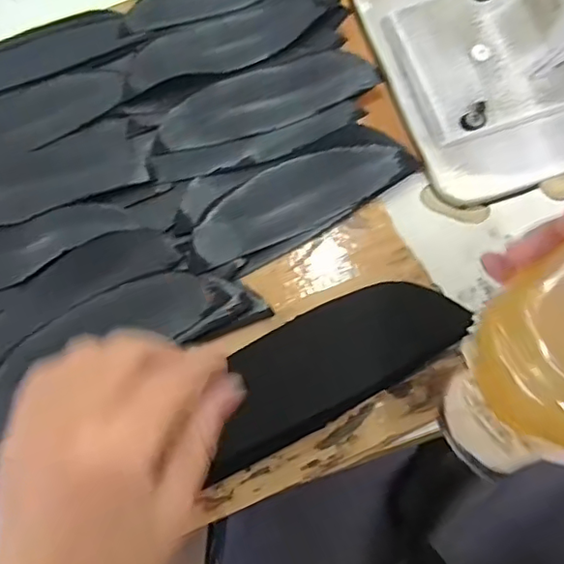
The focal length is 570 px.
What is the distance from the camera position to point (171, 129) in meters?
0.37

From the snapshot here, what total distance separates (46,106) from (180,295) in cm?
16.8

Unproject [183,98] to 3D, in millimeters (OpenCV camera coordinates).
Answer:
(-66, -121, 380)

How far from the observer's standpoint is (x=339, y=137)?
0.36 meters

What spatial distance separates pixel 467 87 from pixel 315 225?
13.1 centimetres

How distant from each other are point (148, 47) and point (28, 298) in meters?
0.19

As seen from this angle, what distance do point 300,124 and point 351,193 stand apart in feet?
0.19

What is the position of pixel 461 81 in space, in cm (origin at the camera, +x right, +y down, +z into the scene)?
(11.2, -12.5, 36.4)

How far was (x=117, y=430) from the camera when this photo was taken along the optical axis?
0.19m

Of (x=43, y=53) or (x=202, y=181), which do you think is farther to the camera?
(x=43, y=53)

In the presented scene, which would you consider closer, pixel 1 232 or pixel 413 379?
pixel 413 379

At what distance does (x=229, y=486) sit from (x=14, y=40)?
357mm

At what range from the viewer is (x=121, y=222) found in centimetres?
34.0

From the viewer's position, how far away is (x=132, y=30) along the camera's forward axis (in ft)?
1.32

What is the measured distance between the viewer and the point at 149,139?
368 millimetres

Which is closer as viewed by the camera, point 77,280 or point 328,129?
point 77,280

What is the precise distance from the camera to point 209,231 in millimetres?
340

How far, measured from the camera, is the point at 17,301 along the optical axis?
12.51 inches

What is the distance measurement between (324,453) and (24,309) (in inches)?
7.21

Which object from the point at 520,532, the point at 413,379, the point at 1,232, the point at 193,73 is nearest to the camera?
the point at 413,379

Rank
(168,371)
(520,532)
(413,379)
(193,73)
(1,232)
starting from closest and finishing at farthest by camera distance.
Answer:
1. (168,371)
2. (413,379)
3. (1,232)
4. (193,73)
5. (520,532)

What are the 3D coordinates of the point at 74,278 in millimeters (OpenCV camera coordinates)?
(-118, -2, 320)

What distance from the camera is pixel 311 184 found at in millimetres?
351
